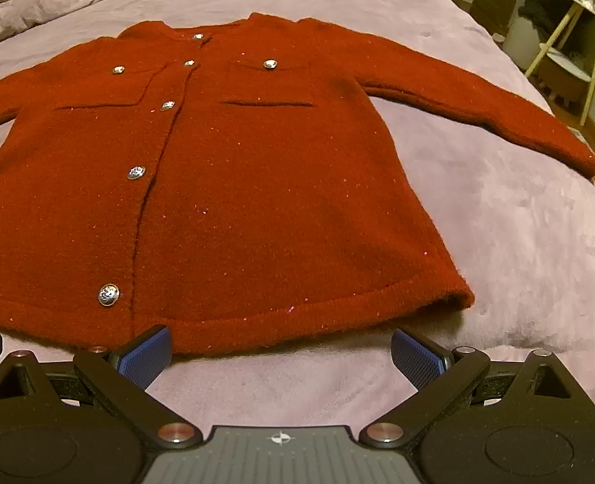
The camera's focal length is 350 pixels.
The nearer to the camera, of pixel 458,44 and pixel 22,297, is pixel 22,297.
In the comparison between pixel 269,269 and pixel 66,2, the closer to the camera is pixel 269,269.
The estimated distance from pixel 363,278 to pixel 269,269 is 6.6 cm.
